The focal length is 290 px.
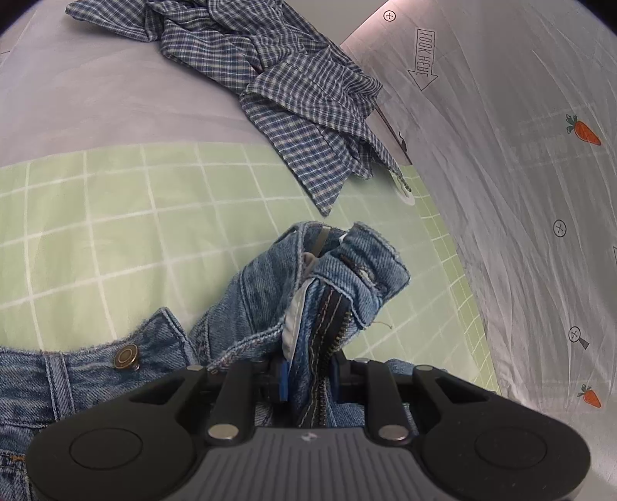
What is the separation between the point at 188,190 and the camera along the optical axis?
0.189m

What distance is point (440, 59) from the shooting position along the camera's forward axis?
0.379 metres

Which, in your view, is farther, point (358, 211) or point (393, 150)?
point (393, 150)

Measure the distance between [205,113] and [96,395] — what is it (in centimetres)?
24.0

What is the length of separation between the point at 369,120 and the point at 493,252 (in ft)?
1.048

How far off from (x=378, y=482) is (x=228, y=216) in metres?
0.195

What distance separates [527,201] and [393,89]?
1.090 ft

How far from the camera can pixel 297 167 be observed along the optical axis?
265 mm

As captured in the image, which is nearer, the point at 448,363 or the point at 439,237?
the point at 448,363

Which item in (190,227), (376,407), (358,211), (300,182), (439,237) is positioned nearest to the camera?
(376,407)

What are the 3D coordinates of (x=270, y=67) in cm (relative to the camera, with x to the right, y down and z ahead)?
(-4.1, -23.6, 25.2)

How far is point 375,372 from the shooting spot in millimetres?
94

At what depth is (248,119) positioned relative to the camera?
252 mm

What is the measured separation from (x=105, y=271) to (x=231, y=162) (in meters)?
0.137

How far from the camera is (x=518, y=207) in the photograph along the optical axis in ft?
1.276

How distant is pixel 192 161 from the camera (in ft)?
0.650

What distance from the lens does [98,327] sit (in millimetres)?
127

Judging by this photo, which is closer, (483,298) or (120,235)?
(120,235)

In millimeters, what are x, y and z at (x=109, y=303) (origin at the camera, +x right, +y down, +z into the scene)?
(-111, 13, 135)

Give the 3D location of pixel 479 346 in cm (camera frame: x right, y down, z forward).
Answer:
(29.1, 11.0, 41.5)

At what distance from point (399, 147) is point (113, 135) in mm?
469

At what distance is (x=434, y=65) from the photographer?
393 mm

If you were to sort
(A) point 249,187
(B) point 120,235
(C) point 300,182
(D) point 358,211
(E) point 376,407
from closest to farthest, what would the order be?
1. (E) point 376,407
2. (B) point 120,235
3. (A) point 249,187
4. (C) point 300,182
5. (D) point 358,211
